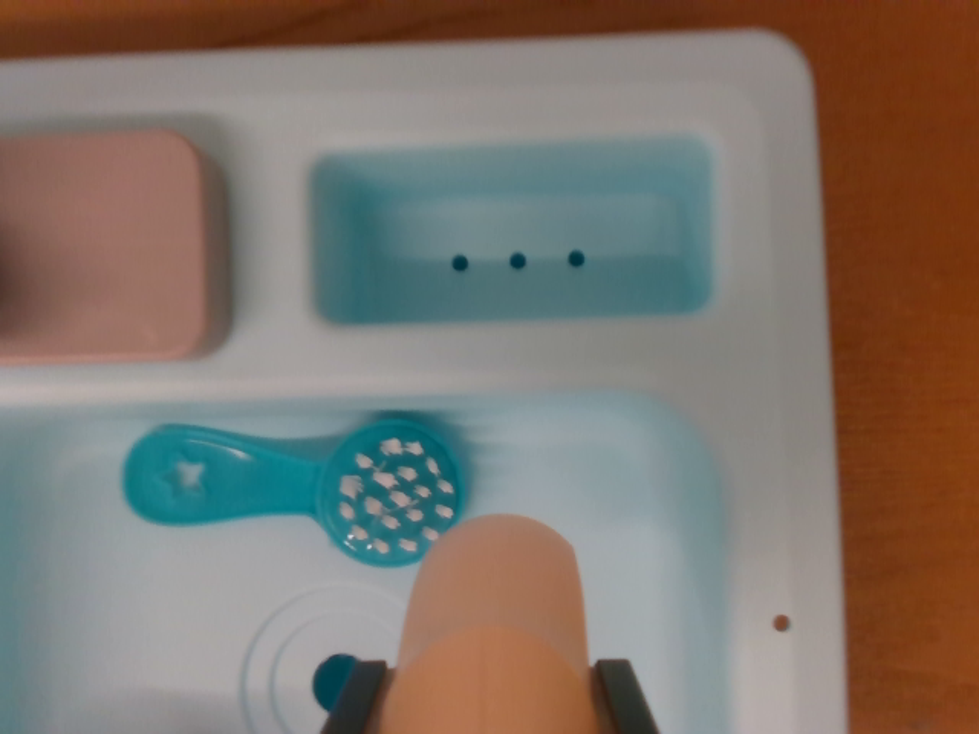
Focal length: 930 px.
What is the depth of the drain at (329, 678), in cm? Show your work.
Physical size ≈ 1.6 cm
Endpoints: (318, 702), (341, 653)
Apparent size = √((341 - 318)² + (702 - 653)²) = 54 px
Distance from the camera = focal length × physical size / apparent size = 930 × 1.6 / 54 = 27.6 cm
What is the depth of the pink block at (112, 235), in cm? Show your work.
Physical size ≈ 4.9 cm
Endpoints: (110, 131), (116, 361)
Apparent size = √((116 - 110)² + (361 - 131)²) = 230 px
Distance from the camera = focal length × physical size / apparent size = 930 × 4.9 / 230 = 19.8 cm
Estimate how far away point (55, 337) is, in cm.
20.2
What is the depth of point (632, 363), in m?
0.212
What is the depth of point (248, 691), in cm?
27.7
